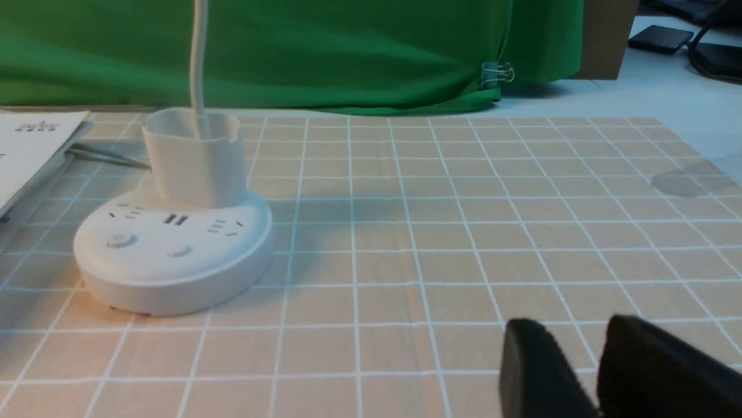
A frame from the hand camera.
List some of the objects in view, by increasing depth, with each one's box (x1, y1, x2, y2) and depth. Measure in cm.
white round power strip: [74, 186, 273, 316], 33.9 cm
white power adapter: [74, 0, 273, 316], 35.2 cm
white paper stack: [0, 111, 88, 253], 43.6 cm
green cloth: [0, 0, 579, 115], 60.9 cm
green cloth: [501, 0, 585, 86], 66.2 cm
brown cardboard box: [573, 0, 639, 80], 72.5 cm
black flat device: [628, 25, 694, 55], 95.7 cm

